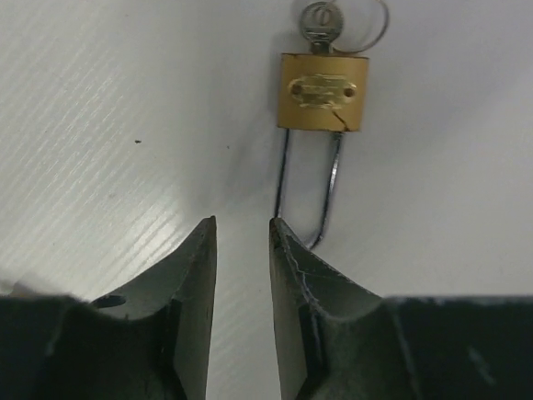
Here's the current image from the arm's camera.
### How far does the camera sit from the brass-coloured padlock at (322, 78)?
14 centimeters.

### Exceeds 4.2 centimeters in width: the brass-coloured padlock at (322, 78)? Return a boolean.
False

